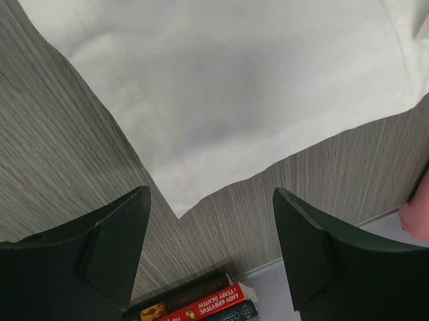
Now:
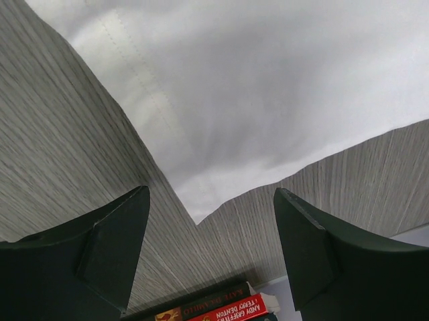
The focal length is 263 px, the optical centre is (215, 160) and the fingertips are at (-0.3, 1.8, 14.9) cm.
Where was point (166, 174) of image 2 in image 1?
[151, 172]
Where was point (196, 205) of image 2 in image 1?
[178, 201]
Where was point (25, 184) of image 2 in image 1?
[21, 185]
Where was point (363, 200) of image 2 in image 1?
[326, 194]
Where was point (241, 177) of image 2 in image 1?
[217, 174]
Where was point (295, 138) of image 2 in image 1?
[263, 139]
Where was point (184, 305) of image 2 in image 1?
[168, 300]
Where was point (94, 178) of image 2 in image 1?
[85, 178]
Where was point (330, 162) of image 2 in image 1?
[294, 160]
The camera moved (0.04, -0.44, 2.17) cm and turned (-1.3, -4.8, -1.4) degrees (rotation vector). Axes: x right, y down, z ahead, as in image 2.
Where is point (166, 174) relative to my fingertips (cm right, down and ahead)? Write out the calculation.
Match in image 1: (151, 172)
Lens distortion: small
Corrected for the turn = (151, 172) rotated by (1.3, 4.8, 1.4) degrees = (174, 165)
Disparity in y = 165 - 174 = -9 px, too small to triangulate
Depth by eye ≈ 14.5 cm
Right of the camera = (x - centre x) * depth / focal length = (166 - 215) * 14.5 / 263 = -2.7 cm
Down from the camera = (y - centre y) * depth / focal length = (174 - 160) * 14.5 / 263 = 0.8 cm
Offset = (right, down, depth) - fingertips = (-2.7, 0.8, 14.5) - (-0.3, 1.8, 14.9) = (-2.4, -1.0, -0.4) cm
Between the fingers? maybe
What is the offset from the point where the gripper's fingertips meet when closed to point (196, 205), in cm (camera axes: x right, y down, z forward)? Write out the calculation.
Match in image 1: (178, 201)
Lens distortion: small
Corrected for the turn = (178, 201) rotated by (1.3, 4.8, 1.4) degrees = (199, 194)
Disparity in y = 194 - 205 = -11 px
Pixels from centre = 194 - 160 = 34 px
Depth = (focal length * move down - pixels from centre * move ahead) / disparity = (263 * (-0.44) - 34 * 2.17) / (-11) = (-115.72 - 73.78) / (-11) = -189.5 / (-11) = 17.2 cm
Right of the camera = (x - centre x) * depth / focal length = (196 - 215) * 17.2 / 263 = -1.2 cm
Down from the camera = (y - centre y) * depth / focal length = (205 - 160) * 17.2 / 263 = 2.9 cm
Offset = (right, down, depth) - fingertips = (-1.2, 2.9, 17.2) - (-0.3, 1.8, 14.9) = (-0.9, 1.1, 2.3) cm
Between the fingers? no
